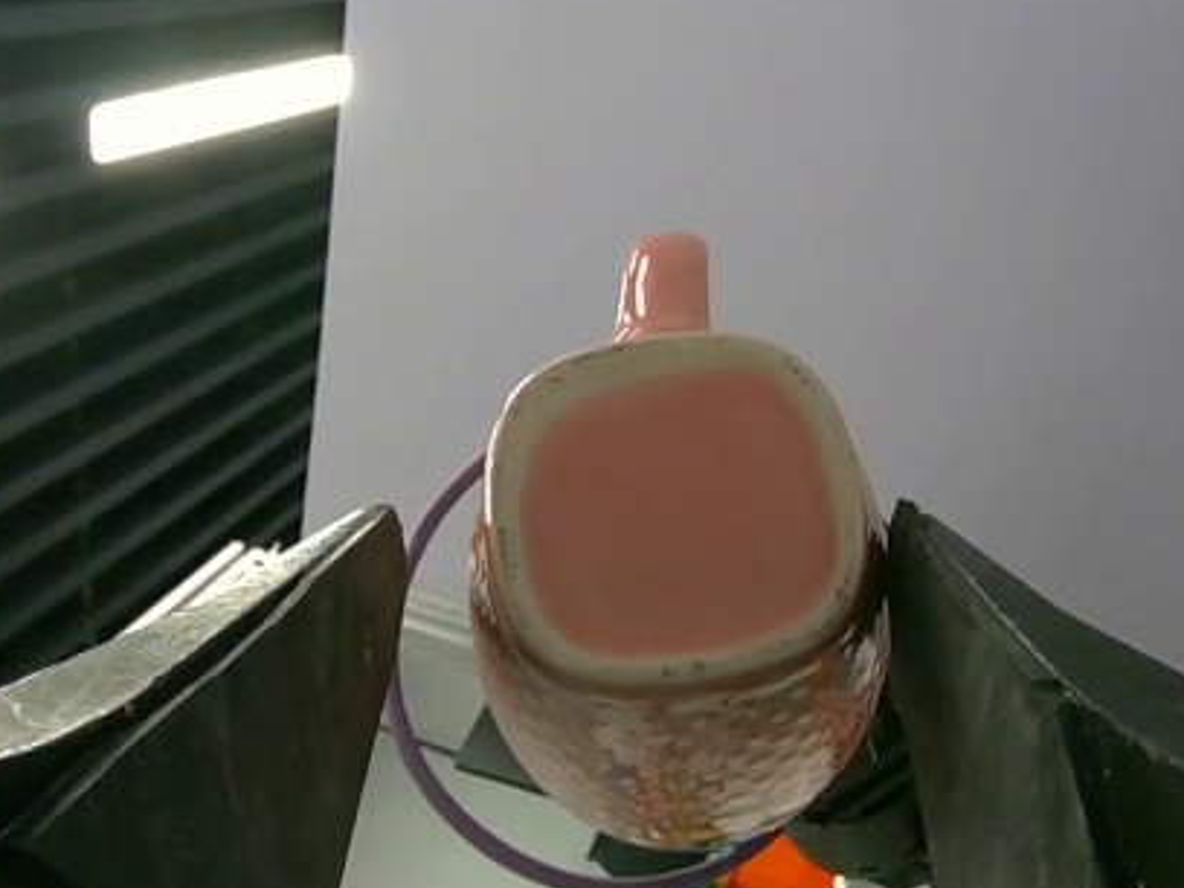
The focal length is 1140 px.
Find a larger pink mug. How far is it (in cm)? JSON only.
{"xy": [680, 535], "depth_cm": 13.1}
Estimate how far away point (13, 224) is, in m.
2.338
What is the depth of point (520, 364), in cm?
81.5
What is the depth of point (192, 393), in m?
3.027
